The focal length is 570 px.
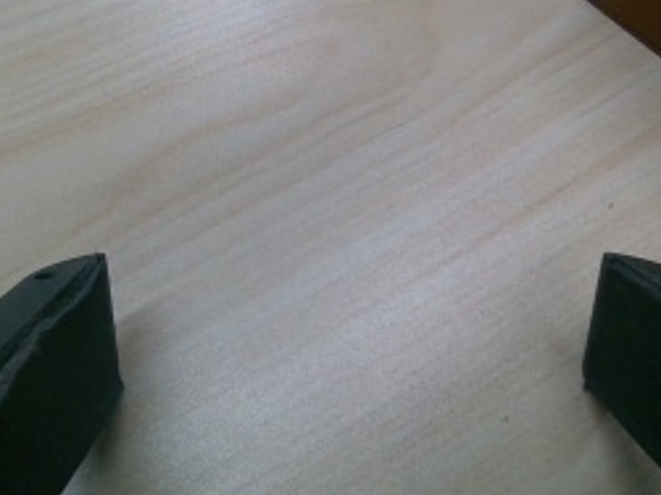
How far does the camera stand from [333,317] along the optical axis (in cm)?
10.9

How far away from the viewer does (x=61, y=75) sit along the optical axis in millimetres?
135

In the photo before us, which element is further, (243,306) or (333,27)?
(333,27)

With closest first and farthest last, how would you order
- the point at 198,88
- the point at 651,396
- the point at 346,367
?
1. the point at 651,396
2. the point at 346,367
3. the point at 198,88

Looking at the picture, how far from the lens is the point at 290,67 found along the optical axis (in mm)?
140

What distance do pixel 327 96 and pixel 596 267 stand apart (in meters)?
0.069

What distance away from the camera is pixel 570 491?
0.319 ft

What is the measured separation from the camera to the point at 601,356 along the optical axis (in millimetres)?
91

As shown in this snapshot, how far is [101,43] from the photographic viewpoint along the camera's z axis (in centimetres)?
14.1

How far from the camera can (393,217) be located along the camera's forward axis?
121mm

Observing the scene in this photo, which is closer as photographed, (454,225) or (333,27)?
(454,225)

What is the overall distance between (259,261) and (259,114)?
38mm

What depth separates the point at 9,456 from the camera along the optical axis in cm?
5.8

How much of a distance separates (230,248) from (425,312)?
0.040m

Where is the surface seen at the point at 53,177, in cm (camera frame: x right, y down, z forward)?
(-6.0, -1.5, 12.1)

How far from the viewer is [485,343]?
10.8 cm

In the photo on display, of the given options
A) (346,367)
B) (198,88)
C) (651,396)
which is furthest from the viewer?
(198,88)

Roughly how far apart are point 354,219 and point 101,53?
78 mm

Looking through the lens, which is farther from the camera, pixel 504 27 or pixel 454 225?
pixel 504 27

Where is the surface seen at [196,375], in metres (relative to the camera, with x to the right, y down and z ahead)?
(-0.024, 0.023, 0.102)

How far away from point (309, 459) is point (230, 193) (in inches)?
2.22

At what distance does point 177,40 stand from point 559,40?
0.316ft

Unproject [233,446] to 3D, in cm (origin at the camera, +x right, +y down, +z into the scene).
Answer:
(-1.7, 3.4, 9.7)
